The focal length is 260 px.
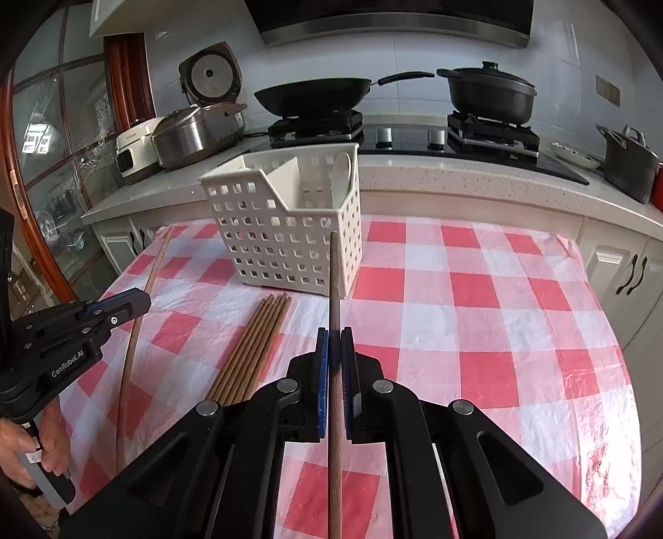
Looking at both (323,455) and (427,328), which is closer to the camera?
(323,455)

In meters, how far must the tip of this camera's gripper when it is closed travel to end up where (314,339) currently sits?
0.12

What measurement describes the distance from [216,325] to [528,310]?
35.7 cm

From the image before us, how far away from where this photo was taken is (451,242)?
342mm

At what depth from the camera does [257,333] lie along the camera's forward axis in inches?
9.80

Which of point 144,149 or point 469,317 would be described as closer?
point 469,317

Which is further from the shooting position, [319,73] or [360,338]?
[319,73]

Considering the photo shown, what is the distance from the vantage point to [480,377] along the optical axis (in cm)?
18.3

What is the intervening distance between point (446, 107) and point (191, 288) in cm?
94.5

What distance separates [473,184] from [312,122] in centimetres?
40.8

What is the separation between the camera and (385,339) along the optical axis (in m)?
0.23

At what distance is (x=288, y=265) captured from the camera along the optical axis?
272mm

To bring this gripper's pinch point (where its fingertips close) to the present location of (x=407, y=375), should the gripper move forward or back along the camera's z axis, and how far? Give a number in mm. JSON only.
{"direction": "forward", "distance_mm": 71}

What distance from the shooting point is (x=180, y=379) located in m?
0.21

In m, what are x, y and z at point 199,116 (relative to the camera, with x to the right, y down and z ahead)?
(-0.406, -0.480, 0.595)

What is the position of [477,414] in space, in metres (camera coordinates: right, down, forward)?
(0.044, 0.042, 0.060)

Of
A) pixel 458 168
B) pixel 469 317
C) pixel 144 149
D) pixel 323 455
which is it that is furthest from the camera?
pixel 144 149

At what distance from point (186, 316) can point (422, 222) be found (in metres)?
0.38

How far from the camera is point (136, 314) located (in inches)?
5.95

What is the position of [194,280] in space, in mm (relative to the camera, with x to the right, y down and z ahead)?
(-205, 9, 341)

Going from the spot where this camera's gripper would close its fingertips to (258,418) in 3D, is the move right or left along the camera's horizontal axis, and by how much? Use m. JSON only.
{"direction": "left", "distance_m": 0.023}

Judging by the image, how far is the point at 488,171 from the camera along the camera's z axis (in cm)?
31.7

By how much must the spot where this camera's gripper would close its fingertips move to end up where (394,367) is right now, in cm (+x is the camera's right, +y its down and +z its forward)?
(5.2, 4.4, 7.8)

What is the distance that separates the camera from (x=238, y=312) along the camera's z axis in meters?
0.28

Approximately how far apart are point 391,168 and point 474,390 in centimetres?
30.7

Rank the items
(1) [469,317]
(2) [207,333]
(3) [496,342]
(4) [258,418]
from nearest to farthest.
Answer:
(4) [258,418] < (3) [496,342] < (1) [469,317] < (2) [207,333]

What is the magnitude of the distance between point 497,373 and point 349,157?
25.1 centimetres
